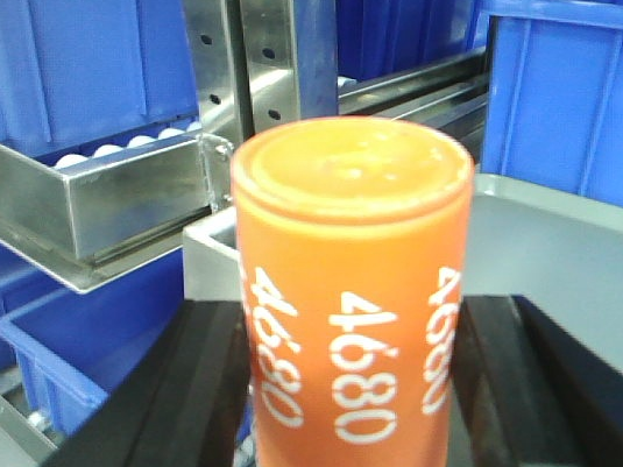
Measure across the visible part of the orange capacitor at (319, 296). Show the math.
Physical size ≈ 4.0 cm
Edges: (242, 296), (461, 296)
Apparent size = 461 − 242 = 219 px
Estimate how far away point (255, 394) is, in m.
0.114
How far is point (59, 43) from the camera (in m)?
0.508
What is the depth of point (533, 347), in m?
0.097
